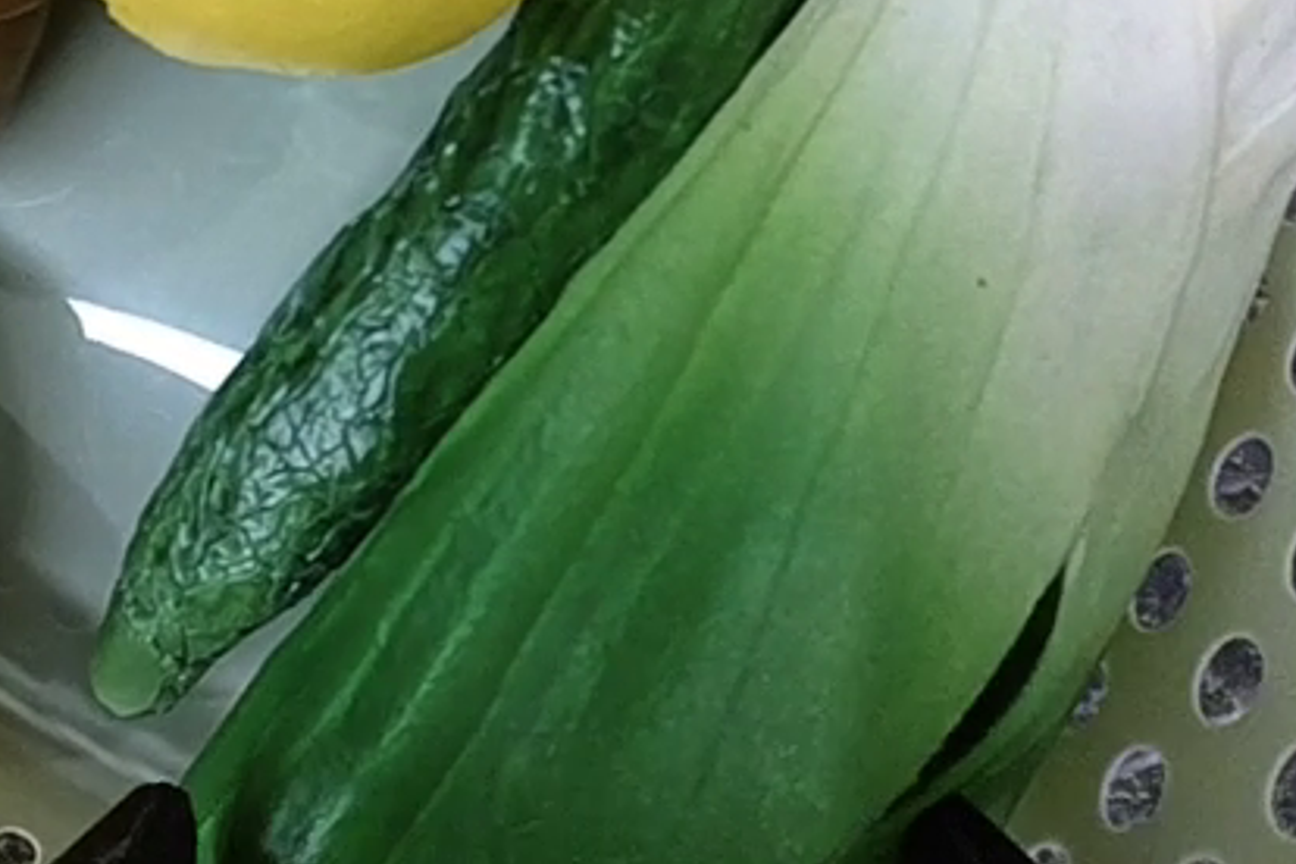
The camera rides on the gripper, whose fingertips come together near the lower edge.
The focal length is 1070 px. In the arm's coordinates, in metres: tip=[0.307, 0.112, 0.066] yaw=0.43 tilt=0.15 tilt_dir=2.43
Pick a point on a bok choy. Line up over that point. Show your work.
Bok choy: at (568, 784)
Going straight down, the gripper lands at: (547, 853)
Offset right in the image ≈ 0.002 m
Offset up in the image ≈ 0.022 m
Image right, in the arm's axes = (cos(yaw), sin(yaw)) = (cos(0.43), sin(0.43)) = (0.909, 0.417)
Image up, in the arm's axes = (-sin(yaw), cos(yaw)) = (-0.417, 0.909)
Move = offset right × image right + offset up × image up = 0.002 × (0.909, 0.417) + 0.022 × (-0.417, 0.909) = (-0.007, 0.021) m
New position = tip + move = (0.307, 0.112) + (-0.007, 0.021) = (0.300, 0.133) m
Length of the move = √((-0.007)² + 0.021²) = 0.022 m
Lined up already (within 0.02 m)? 0.022 ≥ 0.02, so no
